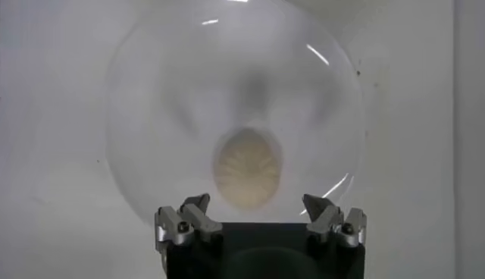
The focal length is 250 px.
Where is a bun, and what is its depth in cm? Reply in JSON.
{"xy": [248, 168], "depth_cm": 30.8}
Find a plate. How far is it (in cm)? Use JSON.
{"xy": [151, 114], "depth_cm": 29.2}
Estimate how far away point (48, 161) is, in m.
0.285
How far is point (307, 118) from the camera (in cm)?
31.5
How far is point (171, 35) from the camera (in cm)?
28.4
